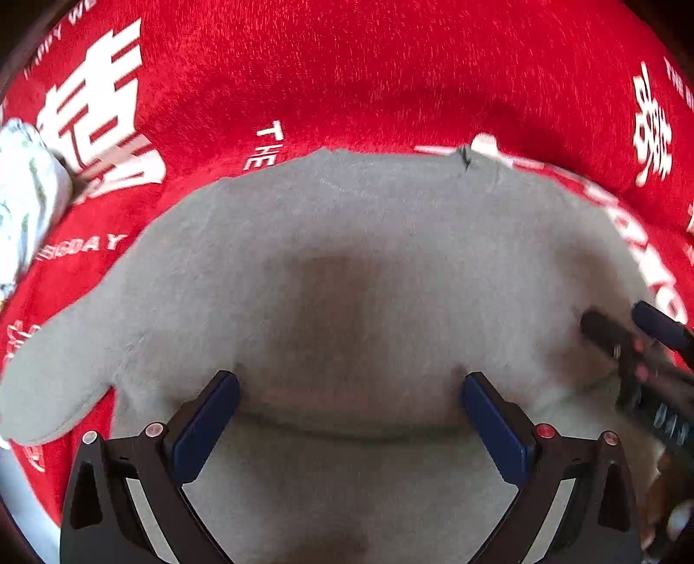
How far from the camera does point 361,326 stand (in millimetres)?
132

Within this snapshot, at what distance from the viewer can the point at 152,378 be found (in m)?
0.11

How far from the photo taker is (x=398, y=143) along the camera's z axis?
0.830 feet

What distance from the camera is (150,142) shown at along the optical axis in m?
0.25

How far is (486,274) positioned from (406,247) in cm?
5.2

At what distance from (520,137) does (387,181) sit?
19.4 centimetres

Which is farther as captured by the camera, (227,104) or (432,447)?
(227,104)

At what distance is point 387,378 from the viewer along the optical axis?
11.8 cm

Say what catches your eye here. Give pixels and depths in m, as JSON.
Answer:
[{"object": "grey knitted garment", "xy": [369, 242], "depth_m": 0.161}, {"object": "grey sweater", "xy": [347, 269], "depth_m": 0.150}, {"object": "red printed blanket", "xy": [347, 78], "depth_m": 0.194}]

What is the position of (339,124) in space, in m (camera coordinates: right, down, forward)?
(-0.011, -0.189, 0.251)

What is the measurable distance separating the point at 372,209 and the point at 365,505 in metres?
0.17

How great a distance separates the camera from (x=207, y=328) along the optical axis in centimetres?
13.1

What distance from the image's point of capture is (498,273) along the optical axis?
14.7 centimetres

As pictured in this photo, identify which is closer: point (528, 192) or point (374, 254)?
point (374, 254)

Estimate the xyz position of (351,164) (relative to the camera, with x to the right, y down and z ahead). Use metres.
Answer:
(0.002, -0.115, 0.214)

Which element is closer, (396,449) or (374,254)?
(396,449)

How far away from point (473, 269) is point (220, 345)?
15.0cm

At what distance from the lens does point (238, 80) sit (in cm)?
18.9
